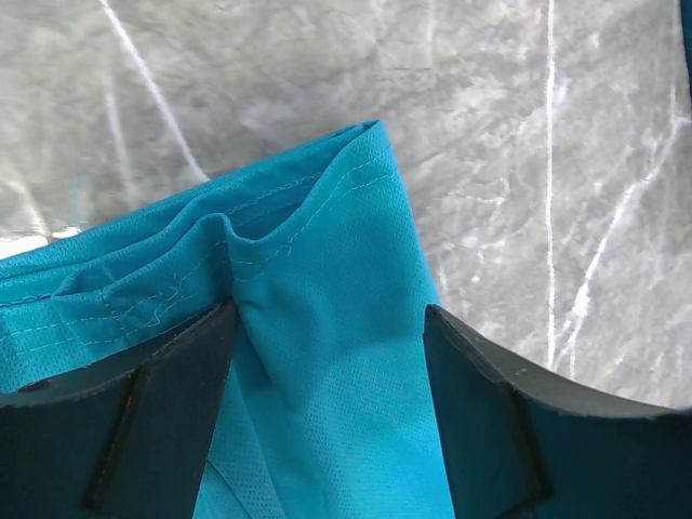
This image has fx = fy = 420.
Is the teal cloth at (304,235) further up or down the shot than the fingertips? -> Up.
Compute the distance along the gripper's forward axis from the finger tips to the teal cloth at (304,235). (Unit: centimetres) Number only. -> 2.1
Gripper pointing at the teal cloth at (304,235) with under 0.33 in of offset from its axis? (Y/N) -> N.
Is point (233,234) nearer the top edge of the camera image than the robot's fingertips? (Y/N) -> Y.
